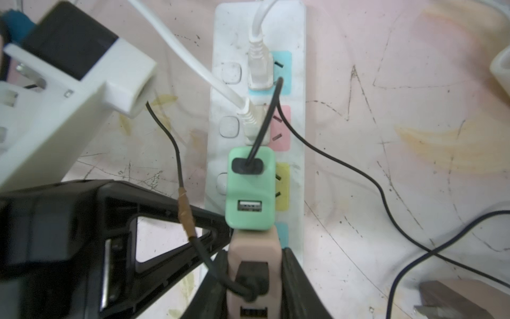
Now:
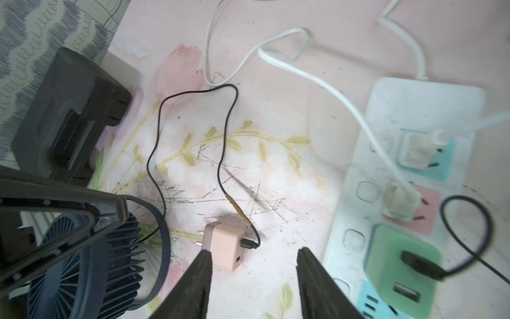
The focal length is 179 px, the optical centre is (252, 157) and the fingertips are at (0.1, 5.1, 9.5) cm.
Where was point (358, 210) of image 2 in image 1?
[224, 150]
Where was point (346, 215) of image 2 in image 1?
[215, 160]
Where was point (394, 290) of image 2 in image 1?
[240, 210]
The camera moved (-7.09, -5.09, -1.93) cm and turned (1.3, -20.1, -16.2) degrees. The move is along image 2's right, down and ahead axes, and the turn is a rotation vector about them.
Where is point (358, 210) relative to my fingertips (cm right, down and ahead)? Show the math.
Match in image 1: (224, 150)
Lens distortion: small
Corrected for the turn = (224, 150) rotated by (-1.3, 20.1, 16.2) degrees = (289, 155)
Disparity in x = 289 - 358 = -69 px
Pixels from centre = 289 - 252 = 37 px
Depth = (focal length · move right - pixels from centre · move ahead) / disparity = (179 · (-7.09) - 37 · (-1.93)) / (-69) = (-1269.11 - (-71.41)) / (-69) = -1197.7 / (-69) = 17.4 cm
Right of the camera ≈ 10.3 cm
Down from the camera ≈ 4.8 cm
Offset = (right, down, depth) - fingertips = (10.3, 4.8, 17.4) - (0.1, 5.1, 9.5) = (10.2, -0.3, 7.9) cm
Would the fingertips close on that exact spot? no
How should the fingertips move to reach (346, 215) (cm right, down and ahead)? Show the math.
Match in image 1: (215, 160)
Lens distortion: small
Corrected for the turn = (215, 160) rotated by (-1.3, 20.1, 16.2) degrees = (278, 163)
Disparity in x = 278 - 346 = -68 px
Pixels from centre = 278 - 252 = 26 px
Depth = (focal length · move right - pixels from centre · move ahead) / disparity = (179 · (-7.09) - 26 · (-1.93)) / (-68) = (-1269.11 - (-50.18)) / (-68) = -1218.93 / (-68) = 17.9 cm
Right of the camera ≈ 9.5 cm
Down from the camera ≈ 5.5 cm
Offset = (right, down, depth) - fingertips = (9.5, 5.5, 17.9) - (0.1, 5.1, 9.5) = (9.4, 0.4, 8.4) cm
Would the fingertips close on that exact spot? no
